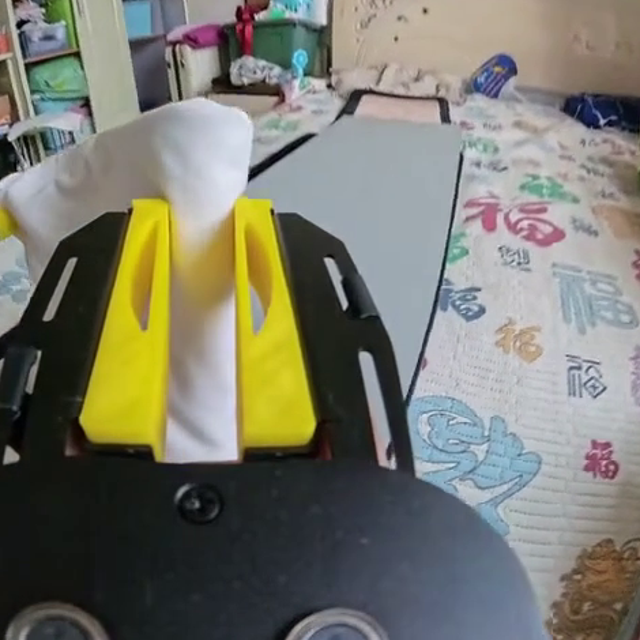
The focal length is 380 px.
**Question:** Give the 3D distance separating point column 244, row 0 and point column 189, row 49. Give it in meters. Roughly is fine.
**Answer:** about 1.04 m

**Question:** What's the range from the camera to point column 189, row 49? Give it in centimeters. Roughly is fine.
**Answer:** about 347 cm

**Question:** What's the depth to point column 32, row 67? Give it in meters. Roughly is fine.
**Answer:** about 2.89 m

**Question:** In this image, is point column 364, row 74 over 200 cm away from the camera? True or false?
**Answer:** true

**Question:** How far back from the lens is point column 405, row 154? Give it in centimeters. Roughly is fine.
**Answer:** about 190 cm

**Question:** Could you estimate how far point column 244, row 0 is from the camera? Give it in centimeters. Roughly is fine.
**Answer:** about 356 cm

